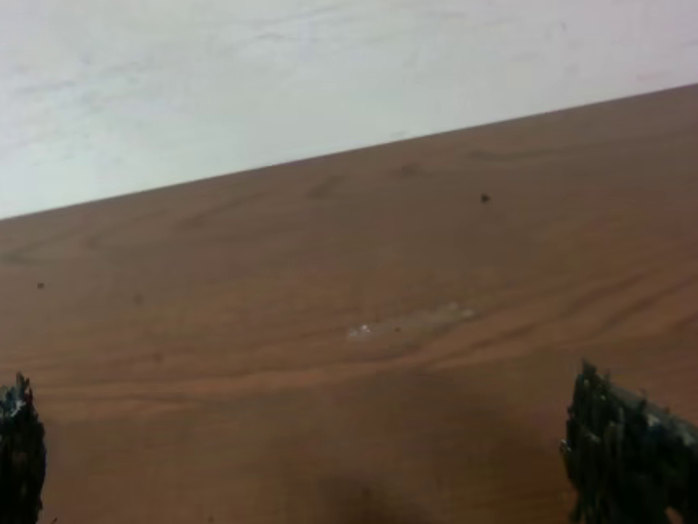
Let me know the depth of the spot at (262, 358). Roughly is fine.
around 35 cm
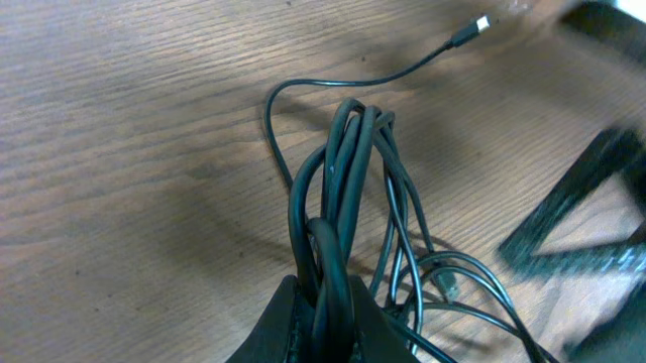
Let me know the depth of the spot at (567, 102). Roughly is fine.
around 32 cm
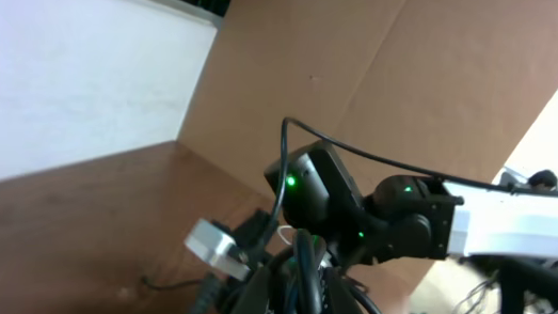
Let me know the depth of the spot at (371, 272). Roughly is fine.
around 90 cm
